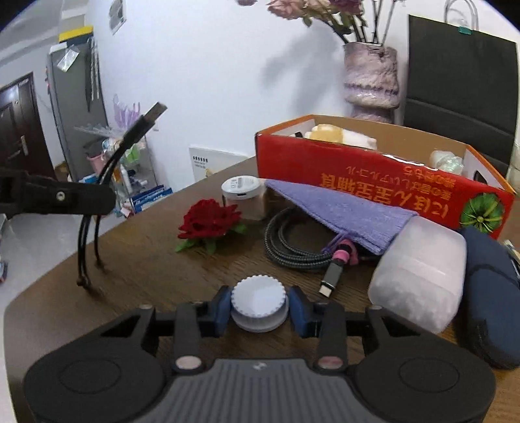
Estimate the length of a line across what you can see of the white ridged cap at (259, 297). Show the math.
Actual size ≈ 3.4 cm
Edges: (259, 275), (259, 332)
Size in the image = 332 - 275 = 57 px
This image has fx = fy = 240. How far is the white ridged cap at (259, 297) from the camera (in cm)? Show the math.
Distance = focal length * actual size / size in the image = 240 * 3.4 / 57 = 14.3 cm
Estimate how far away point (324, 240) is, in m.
0.22
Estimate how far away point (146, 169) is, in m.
1.59
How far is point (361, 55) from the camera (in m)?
0.36
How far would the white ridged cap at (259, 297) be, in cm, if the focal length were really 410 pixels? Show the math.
Distance = focal length * actual size / size in the image = 410 * 3.4 / 57 = 24.5 cm
